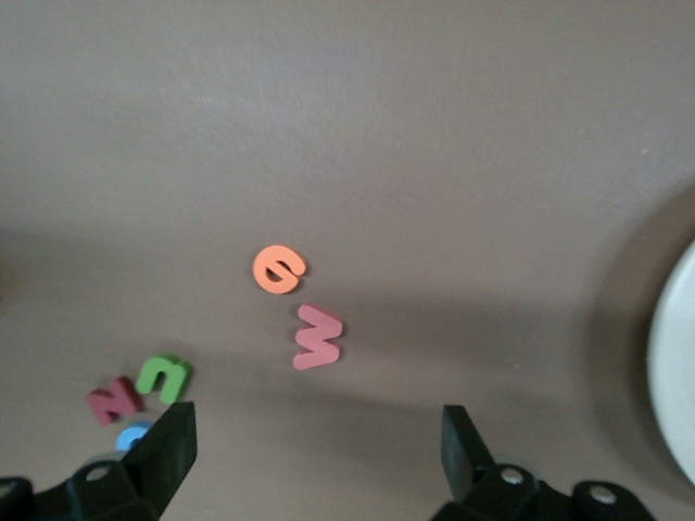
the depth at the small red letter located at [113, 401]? Roughly 235 millimeters from the viewpoint.
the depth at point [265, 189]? Roughly 224 millimeters from the viewpoint.
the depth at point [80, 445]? Roughly 245 millimeters from the viewpoint.
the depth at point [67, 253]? Roughly 232 millimeters from the viewpoint.
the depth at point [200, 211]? Roughly 227 millimeters from the viewpoint.
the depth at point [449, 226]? Roughly 222 millimeters from the viewpoint.
